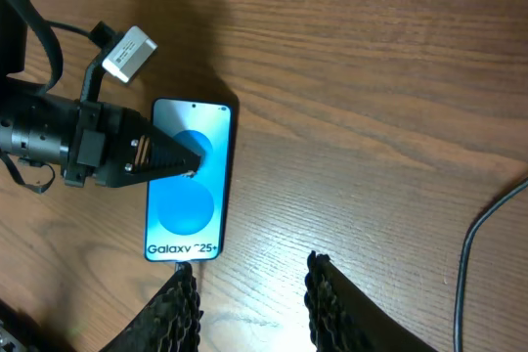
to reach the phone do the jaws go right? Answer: No.
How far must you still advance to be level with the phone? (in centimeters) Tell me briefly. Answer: Close to 20 centimetres.
